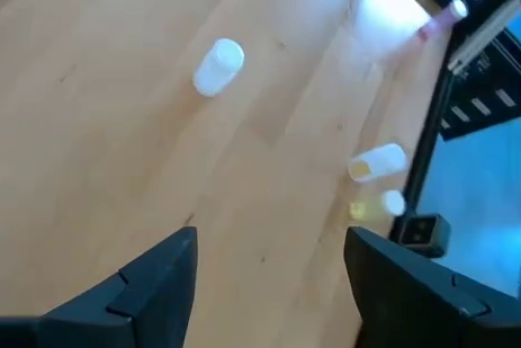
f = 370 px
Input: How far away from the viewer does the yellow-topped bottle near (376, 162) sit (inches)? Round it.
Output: Roughly 16 inches
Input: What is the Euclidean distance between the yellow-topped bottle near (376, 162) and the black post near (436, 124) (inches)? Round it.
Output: Roughly 8 inches
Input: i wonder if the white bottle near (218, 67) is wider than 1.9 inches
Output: No
